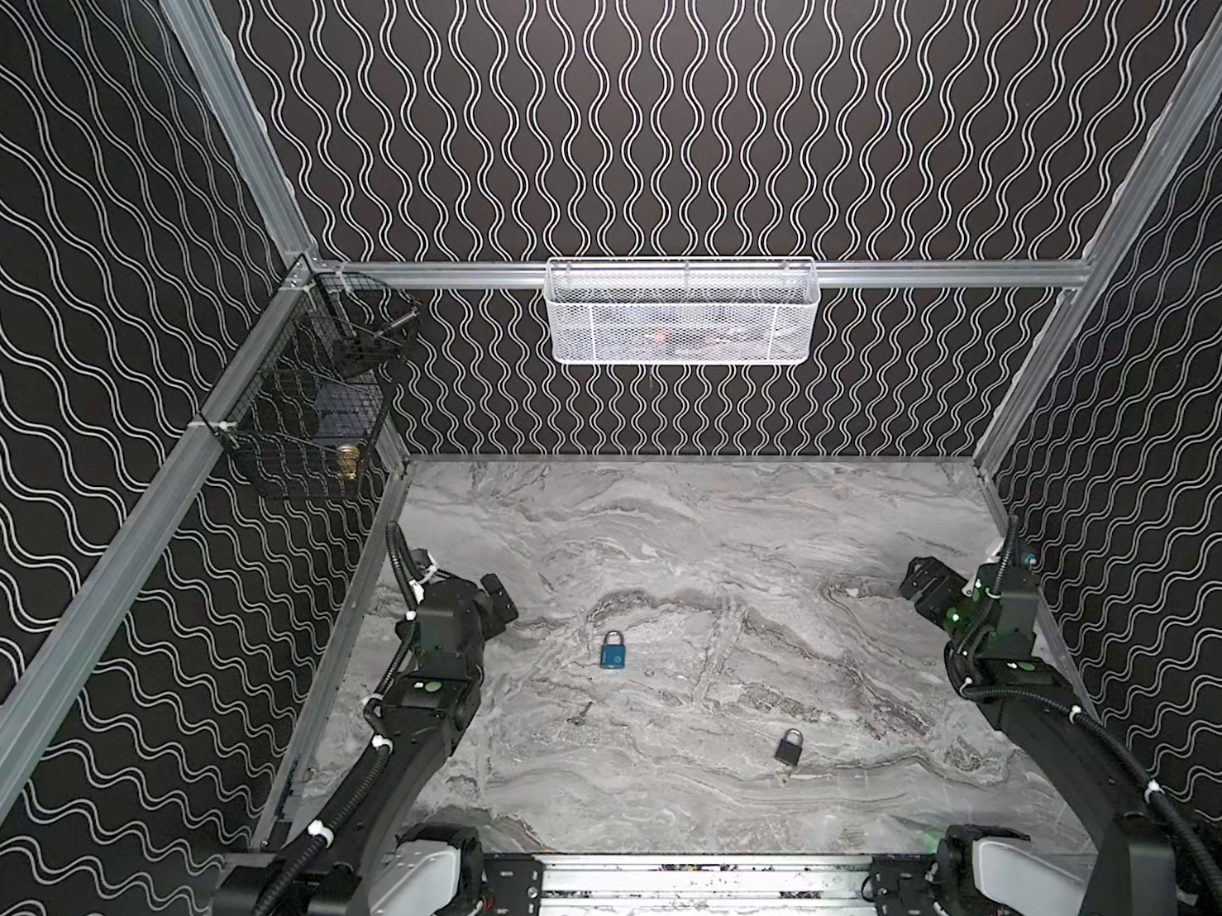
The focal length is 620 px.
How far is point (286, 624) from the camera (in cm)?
91.3
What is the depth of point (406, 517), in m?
1.147
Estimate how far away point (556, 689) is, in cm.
93.0
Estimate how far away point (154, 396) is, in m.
0.662
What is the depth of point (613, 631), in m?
0.981
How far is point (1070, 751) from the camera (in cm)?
52.2
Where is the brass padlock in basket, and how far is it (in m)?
(347, 453), 0.825 m
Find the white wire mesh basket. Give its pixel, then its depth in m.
(758, 318), 0.959 m
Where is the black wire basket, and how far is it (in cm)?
(325, 368), 101.2 cm
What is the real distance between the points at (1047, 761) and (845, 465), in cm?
74.5
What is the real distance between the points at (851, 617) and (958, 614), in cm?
27.0
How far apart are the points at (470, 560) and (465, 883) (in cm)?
54.6
